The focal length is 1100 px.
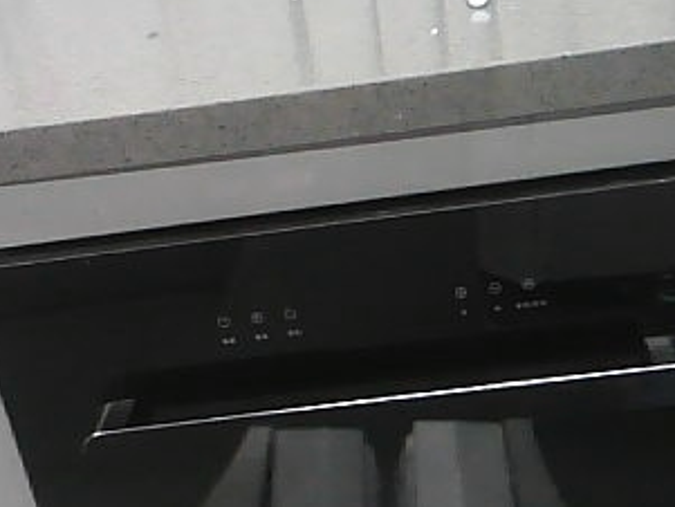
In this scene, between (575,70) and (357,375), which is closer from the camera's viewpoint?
(575,70)

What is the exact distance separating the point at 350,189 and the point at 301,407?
6.65 inches

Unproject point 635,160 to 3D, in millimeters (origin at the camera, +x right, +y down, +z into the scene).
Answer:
(207, -64, 762)

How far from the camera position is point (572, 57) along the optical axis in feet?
2.38

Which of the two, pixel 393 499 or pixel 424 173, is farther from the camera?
pixel 424 173

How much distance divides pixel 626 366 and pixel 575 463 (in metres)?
0.11

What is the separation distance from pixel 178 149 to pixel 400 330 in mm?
209

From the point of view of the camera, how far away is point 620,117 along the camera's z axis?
74.7cm

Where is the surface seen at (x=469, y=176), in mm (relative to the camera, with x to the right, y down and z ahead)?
(93, -54, 774)

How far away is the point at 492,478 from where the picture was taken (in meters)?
0.10

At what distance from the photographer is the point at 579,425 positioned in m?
0.85

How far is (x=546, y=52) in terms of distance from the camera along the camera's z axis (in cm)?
74.0

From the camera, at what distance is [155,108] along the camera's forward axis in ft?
2.53

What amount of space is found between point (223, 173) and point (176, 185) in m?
0.04

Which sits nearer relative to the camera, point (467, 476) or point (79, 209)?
point (467, 476)

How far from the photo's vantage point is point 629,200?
769mm

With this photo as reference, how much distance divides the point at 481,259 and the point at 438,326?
0.206 ft

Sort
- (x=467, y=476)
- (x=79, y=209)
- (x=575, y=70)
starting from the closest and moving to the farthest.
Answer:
(x=467, y=476)
(x=575, y=70)
(x=79, y=209)

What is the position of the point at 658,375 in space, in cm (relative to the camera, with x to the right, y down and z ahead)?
(22.5, 8.6, 77.5)

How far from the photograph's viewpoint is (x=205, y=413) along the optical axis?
0.85 metres

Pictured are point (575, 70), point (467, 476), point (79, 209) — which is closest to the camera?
point (467, 476)

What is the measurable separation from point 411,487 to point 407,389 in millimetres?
736

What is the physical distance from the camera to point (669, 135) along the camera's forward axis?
0.75 metres
